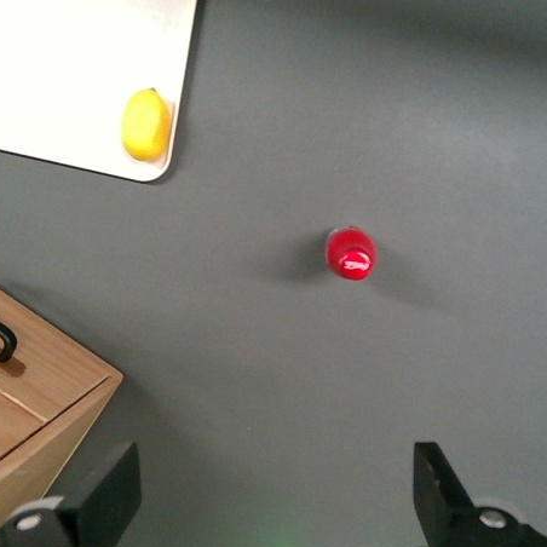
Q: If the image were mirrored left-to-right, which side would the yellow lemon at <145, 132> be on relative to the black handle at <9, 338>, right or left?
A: left
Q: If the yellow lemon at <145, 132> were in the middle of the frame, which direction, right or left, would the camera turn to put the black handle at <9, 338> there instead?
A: left
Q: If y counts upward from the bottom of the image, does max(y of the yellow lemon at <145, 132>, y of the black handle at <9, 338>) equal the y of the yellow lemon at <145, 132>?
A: yes
